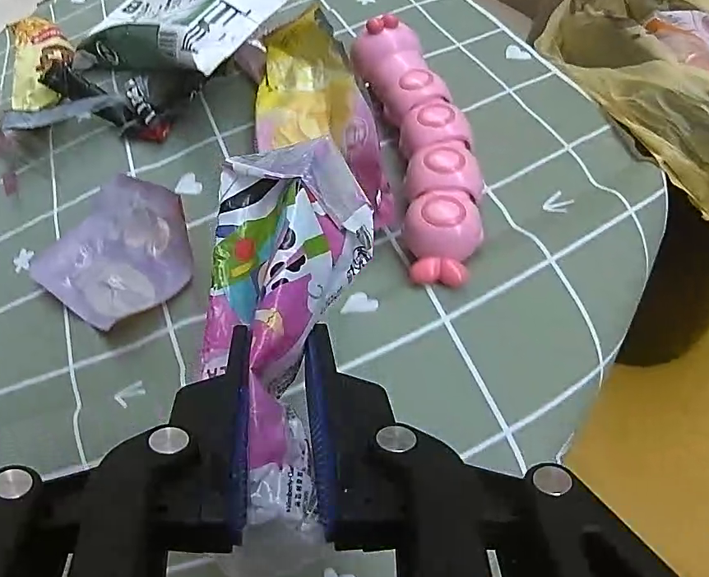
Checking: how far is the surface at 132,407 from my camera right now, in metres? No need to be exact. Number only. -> 0.19
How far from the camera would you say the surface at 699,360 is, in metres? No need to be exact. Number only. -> 0.39
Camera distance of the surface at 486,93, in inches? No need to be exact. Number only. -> 10
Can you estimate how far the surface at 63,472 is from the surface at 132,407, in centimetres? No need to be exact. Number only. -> 4
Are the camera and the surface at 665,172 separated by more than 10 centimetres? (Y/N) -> Y
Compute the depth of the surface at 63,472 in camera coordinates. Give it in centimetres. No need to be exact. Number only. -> 17
